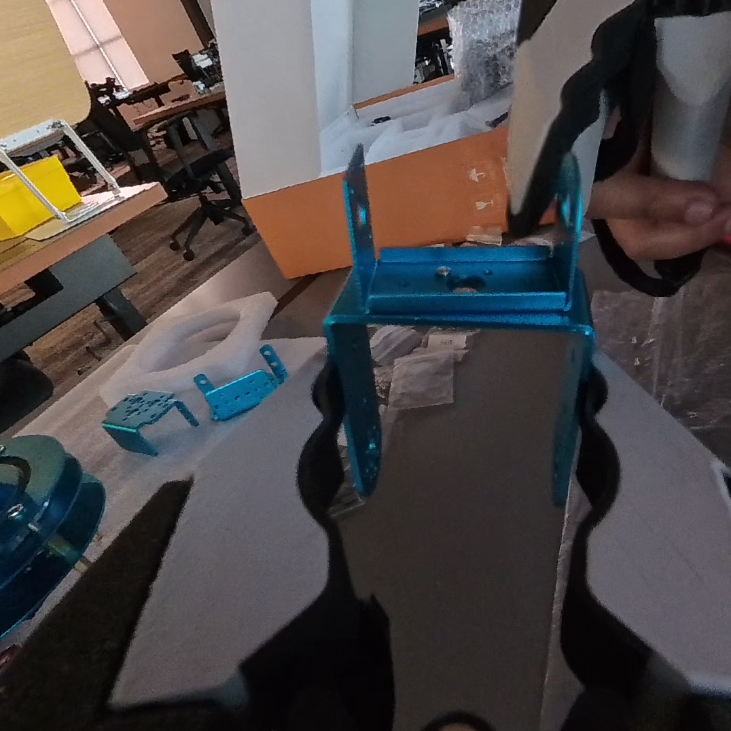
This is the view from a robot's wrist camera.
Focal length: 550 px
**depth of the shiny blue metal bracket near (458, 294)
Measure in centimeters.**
~10.9cm

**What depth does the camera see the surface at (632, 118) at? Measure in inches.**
~7.1in

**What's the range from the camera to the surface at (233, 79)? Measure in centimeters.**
~48.7cm

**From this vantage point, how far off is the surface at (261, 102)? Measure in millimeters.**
~487mm

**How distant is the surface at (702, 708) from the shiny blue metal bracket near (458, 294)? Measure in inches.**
~3.1in

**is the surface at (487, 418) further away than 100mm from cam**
yes

